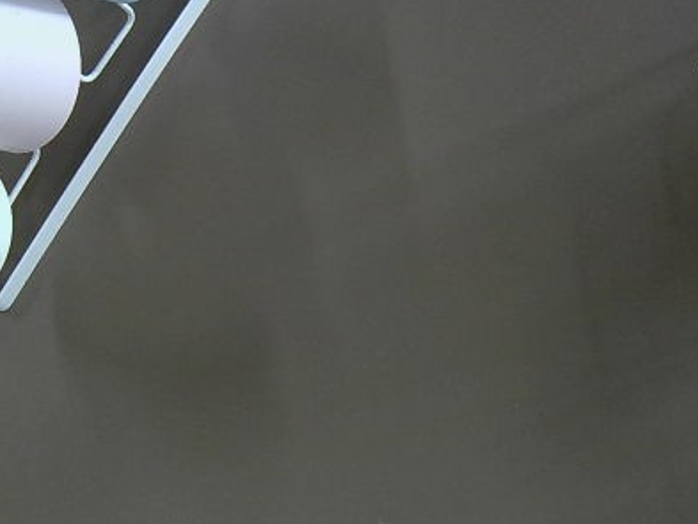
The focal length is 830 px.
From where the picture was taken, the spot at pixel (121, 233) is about 43 centimeters away.
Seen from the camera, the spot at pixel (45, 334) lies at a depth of 43 centimeters.
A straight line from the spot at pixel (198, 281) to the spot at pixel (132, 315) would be 4 centimeters long.
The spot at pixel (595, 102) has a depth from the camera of 40 centimeters.
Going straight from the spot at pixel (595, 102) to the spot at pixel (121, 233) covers 24 centimeters.
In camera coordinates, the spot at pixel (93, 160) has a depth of 43 centimeters.
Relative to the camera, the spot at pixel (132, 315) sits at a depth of 42 centimeters.
